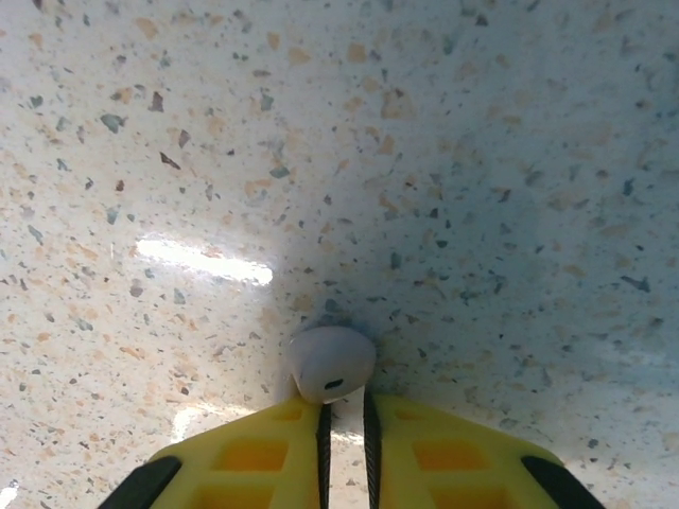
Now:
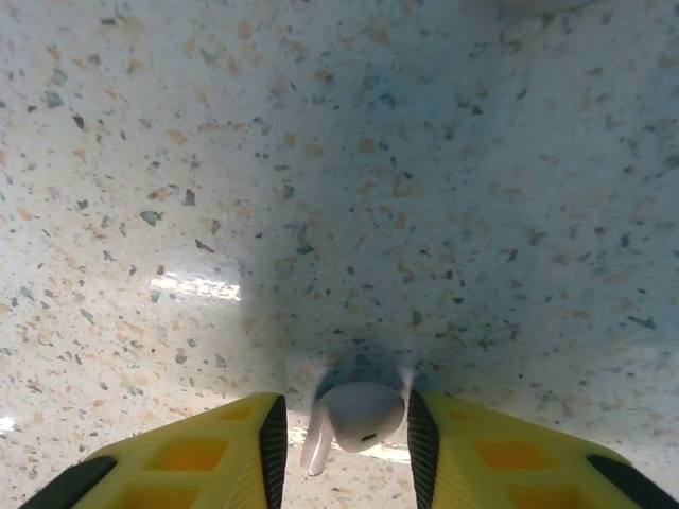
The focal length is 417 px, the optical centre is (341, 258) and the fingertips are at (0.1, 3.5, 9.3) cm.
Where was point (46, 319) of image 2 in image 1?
out of view
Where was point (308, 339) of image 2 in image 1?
[275, 278]
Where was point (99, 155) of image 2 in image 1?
[57, 42]
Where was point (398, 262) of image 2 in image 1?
[380, 194]
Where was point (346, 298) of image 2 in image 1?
[320, 232]
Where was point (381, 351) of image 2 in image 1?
[353, 297]
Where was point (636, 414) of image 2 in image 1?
[618, 387]
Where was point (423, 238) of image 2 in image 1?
[410, 168]
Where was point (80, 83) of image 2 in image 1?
out of view
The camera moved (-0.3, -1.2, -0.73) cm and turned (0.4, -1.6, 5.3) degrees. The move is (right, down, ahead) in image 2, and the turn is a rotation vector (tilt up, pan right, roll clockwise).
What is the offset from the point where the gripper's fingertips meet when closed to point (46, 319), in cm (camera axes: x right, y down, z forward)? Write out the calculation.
Same point in image 1: out of view, so can't triangulate
Depth by eye: about 9.8 cm
Right of the camera: about -7.1 cm
Down from the camera: about 1.5 cm
From the fingertips = (right, down, depth) - fingertips = (-7.1, 1.5, 9.8) - (0.1, 3.5, 9.3) = (-7.2, -2.0, 0.5) cm
Is that point where the fingertips would close? no
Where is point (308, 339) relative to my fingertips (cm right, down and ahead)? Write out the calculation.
Same point in image 1: (275, 278)
Lens distortion: small
With the camera's turn undone = (275, 278) rotated by (-0.4, 1.6, -5.3) degrees = (289, 286)
Parallax in y = 286 - 339 = -53 px
Pixels from centre = 286 - 258 = 28 px
Depth = (focal length * move down - pixels from centre * move ahead) / parallax = (417 * (-1.2) - 28 * (-0.73)) / (-53) = (-500.4 - (-20.44)) / (-53) = -479.96 / (-53) = 9.1 cm
Right of the camera = (x - centre x) * depth / focal length = (308 - 341) * 9.1 / 417 = -0.7 cm
Down from the camera = (y - centre y) * depth / focal length = (339 - 258) * 9.1 / 417 = 1.8 cm
From the fingertips = (right, down, depth) - fingertips = (-0.7, 1.8, 9.1) - (0.1, 3.5, 9.3) = (-0.8, -1.7, -0.2) cm
Is that point where the fingertips would close? maybe
